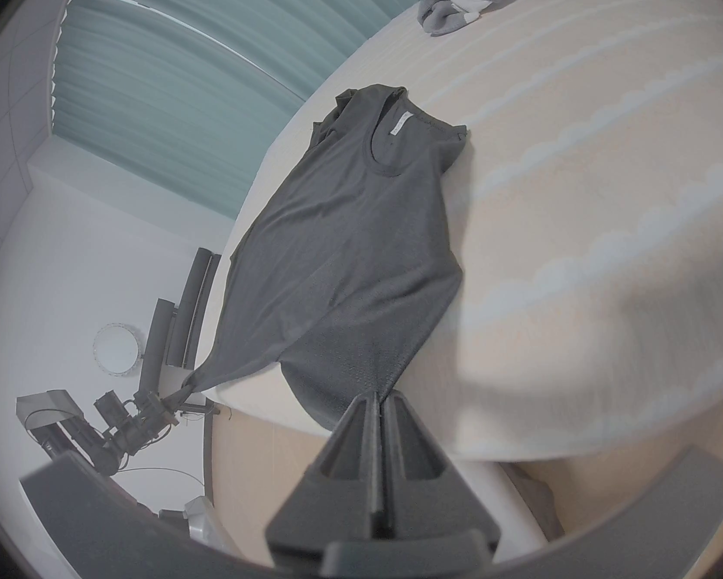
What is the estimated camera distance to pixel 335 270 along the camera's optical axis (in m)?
0.195

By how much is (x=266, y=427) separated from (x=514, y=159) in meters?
1.477

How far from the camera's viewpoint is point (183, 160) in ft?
5.327

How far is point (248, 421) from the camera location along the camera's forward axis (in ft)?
4.320

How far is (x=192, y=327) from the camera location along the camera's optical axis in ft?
6.164

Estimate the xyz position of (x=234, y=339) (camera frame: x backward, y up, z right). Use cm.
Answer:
(-37.1, -9.0, -22.8)

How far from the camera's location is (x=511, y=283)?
0.330 ft

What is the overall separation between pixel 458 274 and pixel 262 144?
211.8 cm

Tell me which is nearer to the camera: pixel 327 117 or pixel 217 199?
pixel 327 117

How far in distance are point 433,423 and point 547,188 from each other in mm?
147

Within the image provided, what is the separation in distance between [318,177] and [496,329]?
332 millimetres

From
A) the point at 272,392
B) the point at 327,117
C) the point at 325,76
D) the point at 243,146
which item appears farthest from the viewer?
the point at 243,146

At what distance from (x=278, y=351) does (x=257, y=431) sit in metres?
1.367

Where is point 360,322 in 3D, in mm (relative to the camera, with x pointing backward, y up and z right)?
(-147, -22, -1)

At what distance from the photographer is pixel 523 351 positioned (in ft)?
0.293

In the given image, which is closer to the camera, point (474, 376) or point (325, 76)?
point (474, 376)

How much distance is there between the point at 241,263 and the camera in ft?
1.643

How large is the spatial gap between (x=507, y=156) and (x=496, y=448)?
176 mm

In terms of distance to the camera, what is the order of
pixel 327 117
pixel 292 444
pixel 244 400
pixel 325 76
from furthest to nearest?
pixel 325 76 → pixel 292 444 → pixel 327 117 → pixel 244 400

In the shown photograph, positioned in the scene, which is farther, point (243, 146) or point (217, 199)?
point (217, 199)

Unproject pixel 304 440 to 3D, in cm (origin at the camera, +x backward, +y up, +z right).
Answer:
(-85.8, -64.8, -25.1)

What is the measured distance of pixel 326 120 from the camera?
362 millimetres

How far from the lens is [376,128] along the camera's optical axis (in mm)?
245
